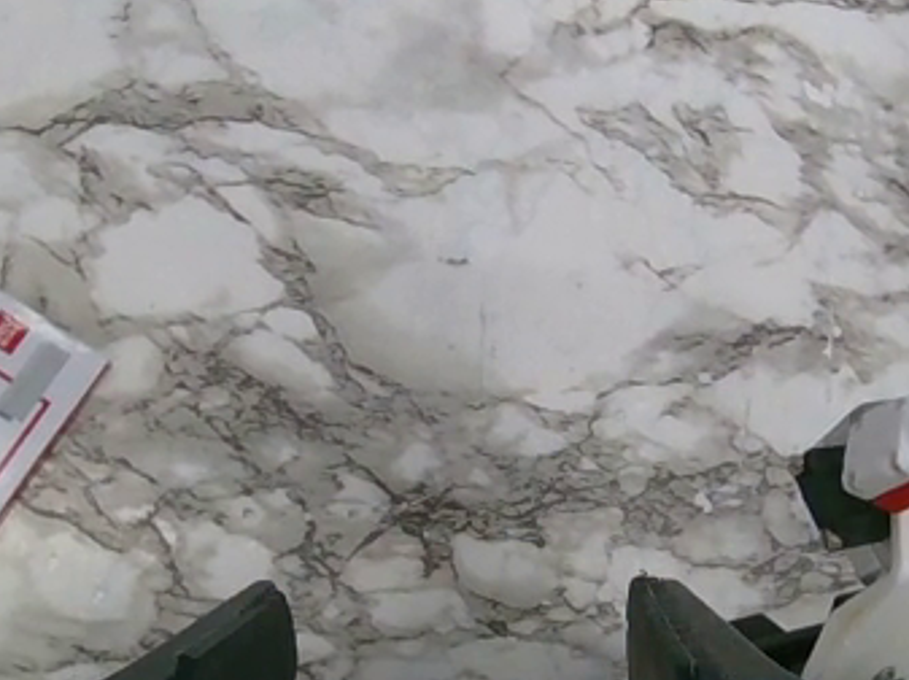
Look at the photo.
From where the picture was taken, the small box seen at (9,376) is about 30.5 cm away.
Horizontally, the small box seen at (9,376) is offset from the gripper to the left.
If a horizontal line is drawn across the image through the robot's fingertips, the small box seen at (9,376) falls above it.
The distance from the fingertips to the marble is 26.1 cm.
